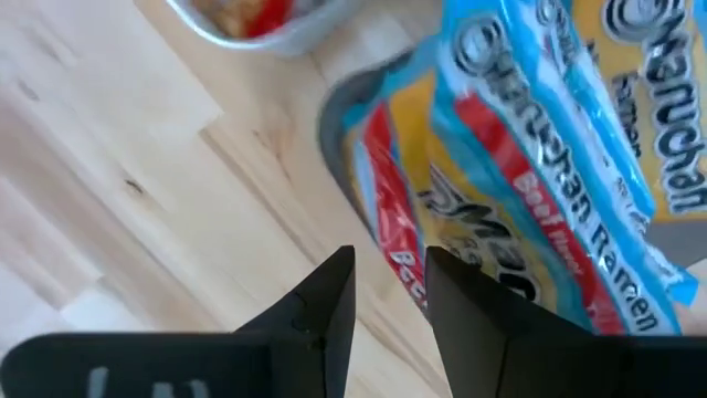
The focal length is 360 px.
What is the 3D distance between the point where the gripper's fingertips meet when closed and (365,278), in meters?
0.125

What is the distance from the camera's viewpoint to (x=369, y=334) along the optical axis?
0.239 meters

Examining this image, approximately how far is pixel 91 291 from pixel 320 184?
0.555 ft

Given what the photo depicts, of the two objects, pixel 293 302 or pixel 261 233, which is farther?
pixel 261 233

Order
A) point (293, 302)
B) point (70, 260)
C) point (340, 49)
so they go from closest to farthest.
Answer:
point (293, 302)
point (340, 49)
point (70, 260)

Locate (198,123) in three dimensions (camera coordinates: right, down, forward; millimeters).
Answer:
(-96, -46, 210)

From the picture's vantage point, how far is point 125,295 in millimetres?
232

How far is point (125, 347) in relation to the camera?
0.034 m

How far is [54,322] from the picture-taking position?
0.236 meters

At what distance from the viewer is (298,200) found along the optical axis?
0.220 meters

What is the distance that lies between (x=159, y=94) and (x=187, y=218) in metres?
0.075

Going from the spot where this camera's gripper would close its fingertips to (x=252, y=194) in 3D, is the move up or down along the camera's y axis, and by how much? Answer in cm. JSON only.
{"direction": "up", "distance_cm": 2.2}

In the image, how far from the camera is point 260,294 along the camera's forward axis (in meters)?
0.233

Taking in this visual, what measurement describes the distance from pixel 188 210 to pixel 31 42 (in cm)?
12.6

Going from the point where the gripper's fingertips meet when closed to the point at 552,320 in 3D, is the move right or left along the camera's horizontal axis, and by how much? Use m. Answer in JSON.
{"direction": "right", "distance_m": 0.023}

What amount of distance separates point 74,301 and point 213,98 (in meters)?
0.165

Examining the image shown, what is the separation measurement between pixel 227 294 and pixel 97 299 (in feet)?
0.283

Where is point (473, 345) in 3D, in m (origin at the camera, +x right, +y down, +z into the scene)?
(0.022, 0.028, 0.069)

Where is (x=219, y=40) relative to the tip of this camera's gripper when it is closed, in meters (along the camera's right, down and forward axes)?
(-0.061, -0.076, 0.017)

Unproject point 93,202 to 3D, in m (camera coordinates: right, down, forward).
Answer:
(-0.166, 0.001, 0.219)

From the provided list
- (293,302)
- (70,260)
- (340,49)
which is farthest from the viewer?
(70,260)

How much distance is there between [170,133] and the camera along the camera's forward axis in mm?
211

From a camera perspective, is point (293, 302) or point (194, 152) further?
point (194, 152)

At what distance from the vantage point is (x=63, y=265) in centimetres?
22.7

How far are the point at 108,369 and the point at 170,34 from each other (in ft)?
0.707

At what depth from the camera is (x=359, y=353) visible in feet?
0.793
